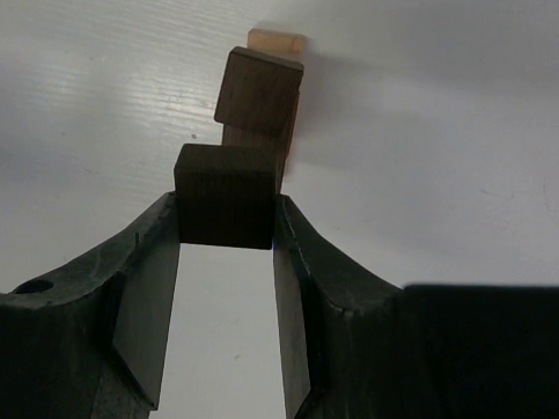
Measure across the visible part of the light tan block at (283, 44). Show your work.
Physical size: about 3.1 cm
Edges: (248, 37), (305, 49)
Apparent size = sqrt((305 - 248)^2 + (49 - 37)^2) = 58 px
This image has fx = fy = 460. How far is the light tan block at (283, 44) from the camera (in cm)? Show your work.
Distance from the camera = focal length * physical size / apparent size = 460 * 3.1 / 58 = 24.6 cm
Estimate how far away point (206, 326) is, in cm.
33.9
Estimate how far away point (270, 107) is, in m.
0.182
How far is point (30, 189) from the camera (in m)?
0.317
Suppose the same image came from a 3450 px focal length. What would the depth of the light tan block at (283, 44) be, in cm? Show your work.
Distance from the camera = focal length * physical size / apparent size = 3450 * 3.1 / 58 = 184.4 cm
